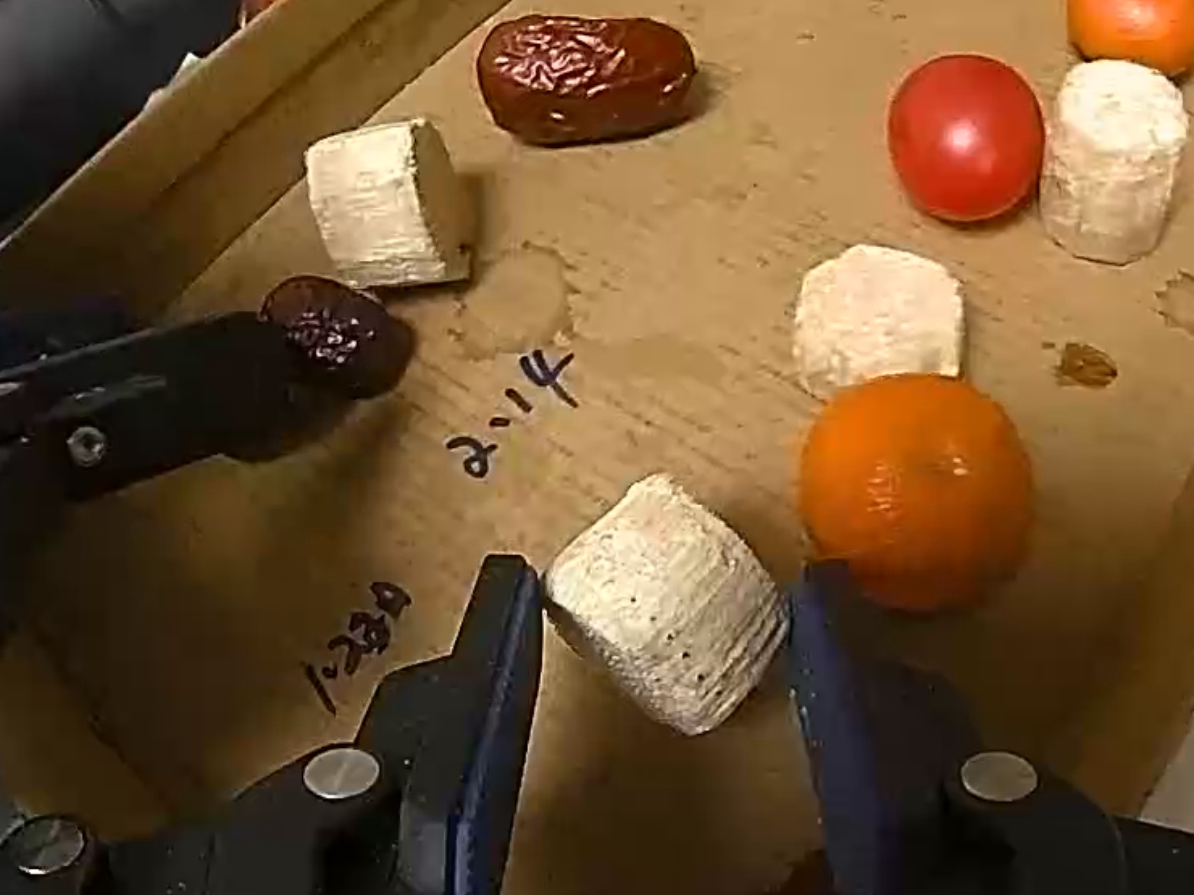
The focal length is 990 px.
Does the width of the red date @ column 589, row 76 exceed 1.1 centimeters? Answer yes or no.
=> yes
What's the minimum gripper opening that fits around the white chunk @ column 665, row 602, in cm? Roughly is fine.
=> 3 centimeters
Check the length of the red date @ column 589, row 76. I need it in cm. Roughly is fine.
=> 5 centimeters
Which is closer to the camera if you compare the tomato @ column 962, row 136 and the red date @ column 589, row 76?
=> the tomato
